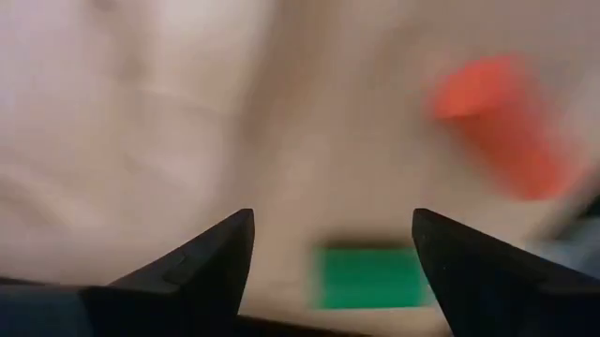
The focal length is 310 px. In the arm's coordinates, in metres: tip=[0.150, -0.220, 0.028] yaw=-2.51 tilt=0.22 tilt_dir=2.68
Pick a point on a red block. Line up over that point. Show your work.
Red block: pixel (502, 118)
Spot straight below the gripper: (317, 176)
Error right in the image ≈ 0.077 m
Error up in the image ≈ 0.027 m
Image right, in the arm's axes = (cos(yaw), sin(yaw)) = (cos(-2.51), sin(-2.51)) = (-0.807, -0.590)
Image up, in the arm's axes = (-sin(yaw), cos(yaw)) = (0.590, -0.807)
Move = error right · image right + error up · image up = 0.077 · (-0.807, -0.590) + 0.027 · (0.590, -0.807) = (-0.046, -0.067) m
Goal = tip + move = (0.150, -0.220) + (-0.046, -0.067) = (0.104, -0.287) m
Distance to move = √((-0.046)² + (-0.067)²) = 0.081 m
Lined up before moving (within 0.02 m)? 0.081 ≥ 0.02, so no
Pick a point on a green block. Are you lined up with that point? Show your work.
Green block: pixel (369, 275)
Spot straight below the gripper: (317, 176)
Error right in the image ≈ 0.025 m
Error up in the image ≈ -0.049 m
Image right, in the arm's axes = (cos(yaw), sin(yaw)) = (cos(-2.51), sin(-2.51)) = (-0.807, -0.590)
Image up, in the arm's axes = (-sin(yaw), cos(yaw)) = (0.590, -0.807)
Move = error right · image right + error up · image up = 0.025 · (-0.807, -0.590) + (-0.049) · (0.590, -0.807) = (-0.049, 0.025) m
Goal = tip + move = (0.150, -0.220) + (-0.049, 0.025) = (0.101, -0.195) m
Distance to move = √((-0.049)² + 0.025²) = 0.055 m
Lined up (within 0.02 m)? 0.055 ≥ 0.02, so no
